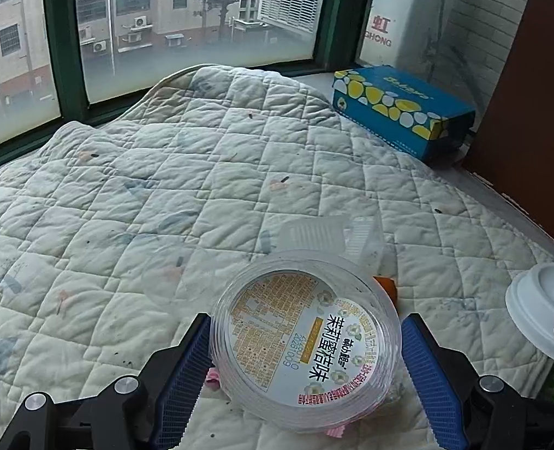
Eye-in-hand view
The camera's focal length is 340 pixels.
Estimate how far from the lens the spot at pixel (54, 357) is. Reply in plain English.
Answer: The distance between the lens and the spot at pixel (54, 357) is 244 mm.
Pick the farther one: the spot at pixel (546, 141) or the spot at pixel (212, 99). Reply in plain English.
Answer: For the spot at pixel (546, 141) versus the spot at pixel (212, 99), the deeper object is the spot at pixel (212, 99).
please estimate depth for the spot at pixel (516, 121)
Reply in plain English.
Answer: Relative to the camera, the spot at pixel (516, 121) sits at a depth of 399 mm.
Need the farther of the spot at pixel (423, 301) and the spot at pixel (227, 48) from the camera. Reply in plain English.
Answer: Of the spot at pixel (423, 301) and the spot at pixel (227, 48), the one sitting further away is the spot at pixel (227, 48).
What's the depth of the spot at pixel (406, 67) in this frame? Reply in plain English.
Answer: Relative to the camera, the spot at pixel (406, 67) sits at a depth of 936 mm.
